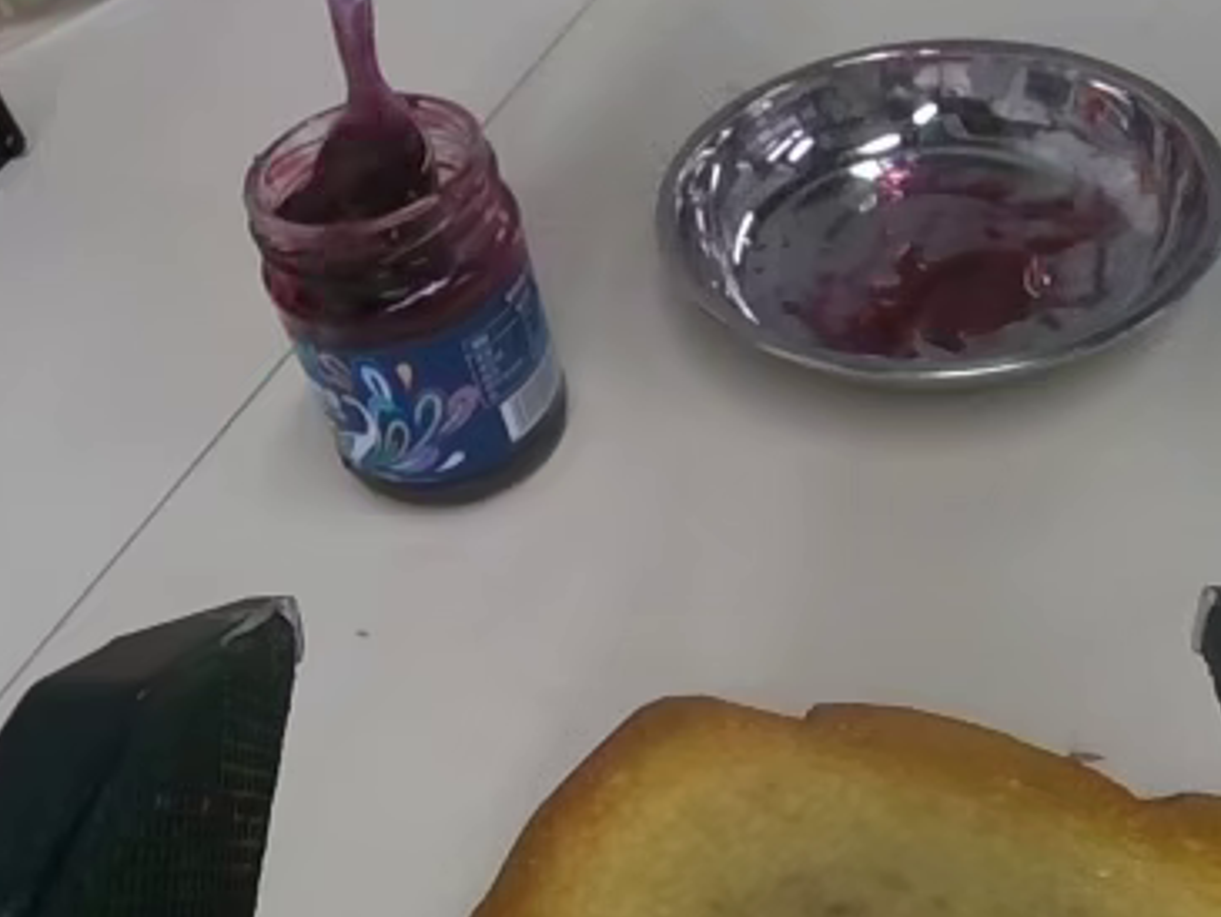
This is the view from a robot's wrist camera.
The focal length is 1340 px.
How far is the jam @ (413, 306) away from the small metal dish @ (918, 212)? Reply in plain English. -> Just about 15.1 centimeters.
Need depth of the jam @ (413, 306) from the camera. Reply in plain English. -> It's 27.5 centimeters away.
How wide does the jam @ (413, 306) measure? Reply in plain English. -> Maybe 5.3 centimeters.
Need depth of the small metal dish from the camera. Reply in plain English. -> The depth is 35.6 centimeters.
